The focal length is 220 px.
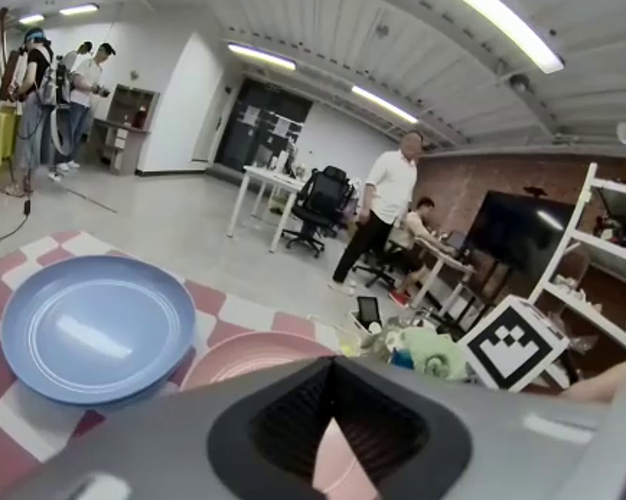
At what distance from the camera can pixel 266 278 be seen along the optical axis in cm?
184.5

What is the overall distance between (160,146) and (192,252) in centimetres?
268.8

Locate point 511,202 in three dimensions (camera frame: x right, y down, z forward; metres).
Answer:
(2.060, -0.513, 1.746)

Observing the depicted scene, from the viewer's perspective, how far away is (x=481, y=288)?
1.923 m

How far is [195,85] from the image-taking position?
3.121 m

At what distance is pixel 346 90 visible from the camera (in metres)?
3.759

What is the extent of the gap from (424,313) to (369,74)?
3.800 meters

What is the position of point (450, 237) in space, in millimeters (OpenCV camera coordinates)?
(1912, -189, 2700)

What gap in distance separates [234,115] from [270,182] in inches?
157.79

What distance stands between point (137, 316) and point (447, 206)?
13.992 feet

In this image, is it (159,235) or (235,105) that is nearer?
(159,235)

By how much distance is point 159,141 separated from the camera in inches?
117.39

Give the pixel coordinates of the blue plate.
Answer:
(98, 327)

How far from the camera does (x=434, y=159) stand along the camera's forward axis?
4.427m

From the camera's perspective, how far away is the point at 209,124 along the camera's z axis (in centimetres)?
424.4

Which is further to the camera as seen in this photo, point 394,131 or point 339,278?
point 394,131

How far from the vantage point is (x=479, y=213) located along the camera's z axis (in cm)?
215.8

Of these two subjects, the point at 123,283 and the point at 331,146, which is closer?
the point at 123,283
